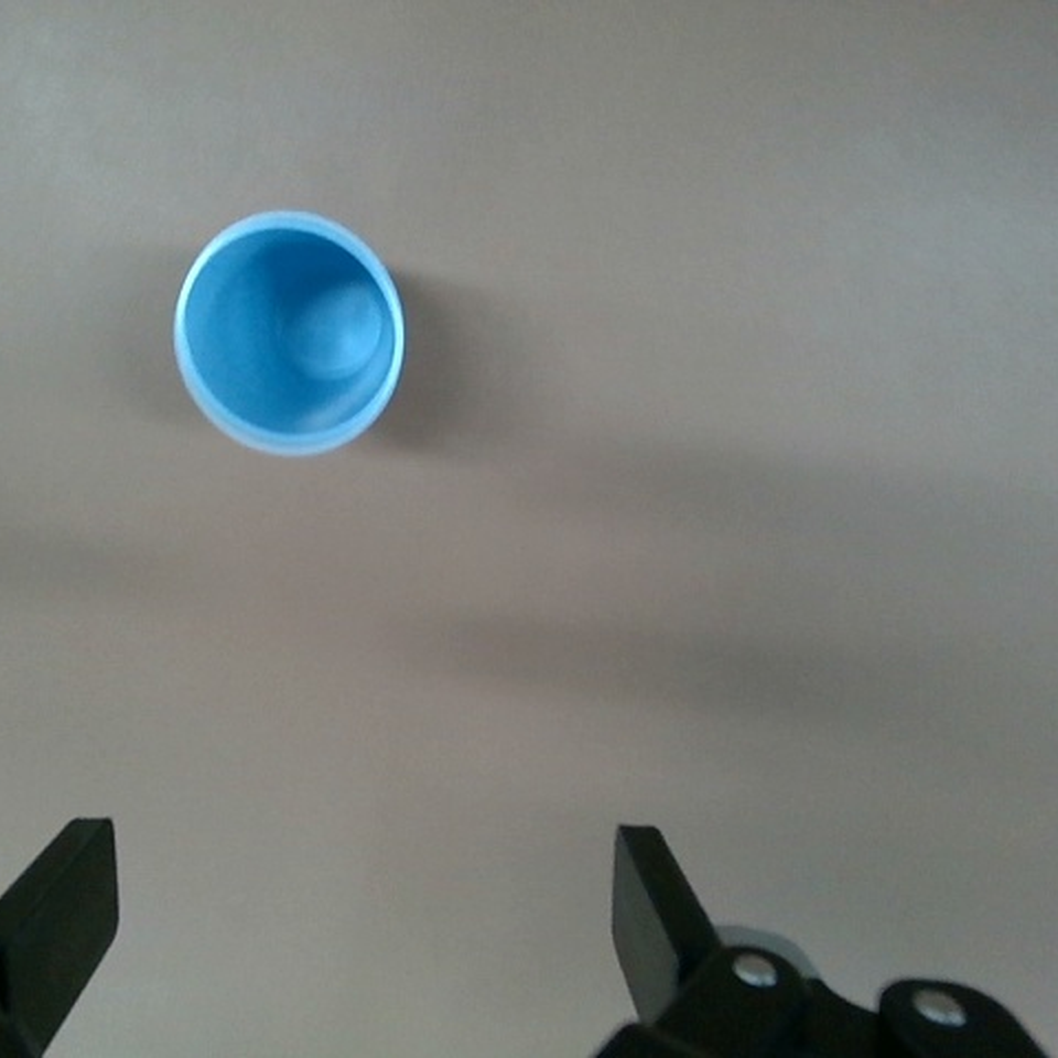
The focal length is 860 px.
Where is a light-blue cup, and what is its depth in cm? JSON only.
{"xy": [287, 320], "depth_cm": 38.6}
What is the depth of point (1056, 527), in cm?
40.6
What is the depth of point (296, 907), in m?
0.469
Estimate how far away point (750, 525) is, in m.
0.408
